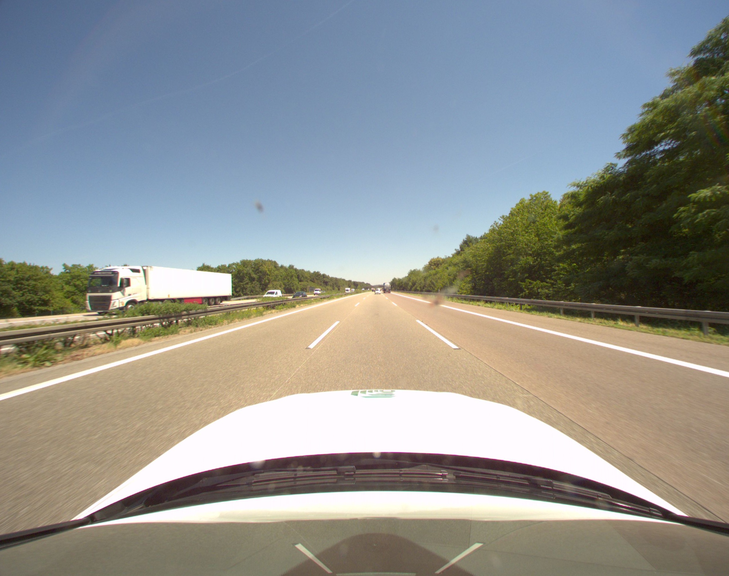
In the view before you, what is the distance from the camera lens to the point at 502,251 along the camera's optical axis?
31.5m

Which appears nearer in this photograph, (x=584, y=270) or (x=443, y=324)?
(x=443, y=324)

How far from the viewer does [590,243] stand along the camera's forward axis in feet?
50.1

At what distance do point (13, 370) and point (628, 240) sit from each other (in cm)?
2433

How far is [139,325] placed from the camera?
9.41 meters

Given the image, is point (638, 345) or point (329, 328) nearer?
point (638, 345)

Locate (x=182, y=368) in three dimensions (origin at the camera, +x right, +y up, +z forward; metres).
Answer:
(-3.74, -1.61, 5.44)

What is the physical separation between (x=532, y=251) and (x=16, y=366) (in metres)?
30.2

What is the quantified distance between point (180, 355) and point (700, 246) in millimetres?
20116

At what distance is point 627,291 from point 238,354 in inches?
927

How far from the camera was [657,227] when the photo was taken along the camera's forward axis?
46.8 ft

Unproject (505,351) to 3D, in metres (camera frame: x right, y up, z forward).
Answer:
(3.11, -1.48, 6.23)

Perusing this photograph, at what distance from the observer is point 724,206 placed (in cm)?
996

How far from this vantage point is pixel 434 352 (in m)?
6.44

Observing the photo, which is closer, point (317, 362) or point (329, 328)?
point (317, 362)

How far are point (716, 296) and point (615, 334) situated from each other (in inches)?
306

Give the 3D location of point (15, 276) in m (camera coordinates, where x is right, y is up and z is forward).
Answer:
(-58.14, 1.62, 44.80)

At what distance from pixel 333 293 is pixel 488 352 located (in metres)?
48.1

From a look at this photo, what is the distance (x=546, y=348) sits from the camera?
6618mm

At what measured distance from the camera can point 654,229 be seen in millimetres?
14362

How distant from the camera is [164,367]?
552 centimetres

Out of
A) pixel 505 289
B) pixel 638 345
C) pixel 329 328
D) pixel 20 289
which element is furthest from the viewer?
pixel 20 289

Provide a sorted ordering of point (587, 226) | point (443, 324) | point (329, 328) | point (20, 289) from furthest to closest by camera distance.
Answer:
point (20, 289)
point (587, 226)
point (443, 324)
point (329, 328)
